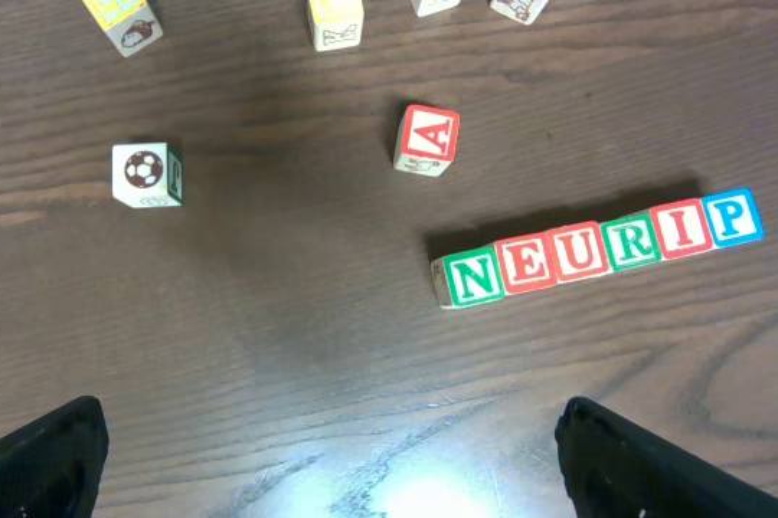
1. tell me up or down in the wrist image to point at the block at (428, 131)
up
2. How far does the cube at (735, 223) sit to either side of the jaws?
right 22.7 centimeters
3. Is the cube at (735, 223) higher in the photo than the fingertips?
yes
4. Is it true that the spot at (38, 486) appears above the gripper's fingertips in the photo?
no
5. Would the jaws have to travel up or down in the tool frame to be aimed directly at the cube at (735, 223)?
down
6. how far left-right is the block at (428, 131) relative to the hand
right 5.6 centimeters
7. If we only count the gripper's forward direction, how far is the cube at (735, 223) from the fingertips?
17.0 centimeters
